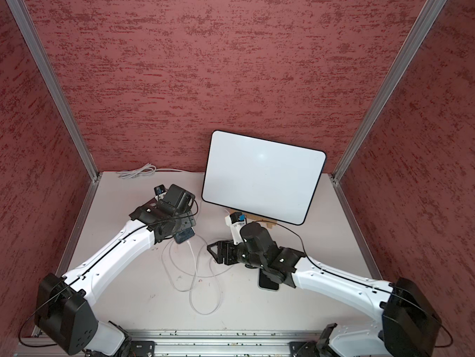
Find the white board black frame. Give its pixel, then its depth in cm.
(268, 179), 91.8 cm
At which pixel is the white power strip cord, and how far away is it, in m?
(148, 168), 1.220 m
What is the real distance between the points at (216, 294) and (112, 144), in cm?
77.8
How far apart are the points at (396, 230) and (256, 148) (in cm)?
57.2
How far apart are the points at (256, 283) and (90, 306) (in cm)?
60.5
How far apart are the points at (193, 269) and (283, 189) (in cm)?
44.1
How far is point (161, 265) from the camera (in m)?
0.938
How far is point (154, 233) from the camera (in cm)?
54.1
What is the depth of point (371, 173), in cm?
102.7
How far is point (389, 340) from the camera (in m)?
0.443
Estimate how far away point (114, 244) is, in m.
0.496
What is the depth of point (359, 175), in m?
1.108
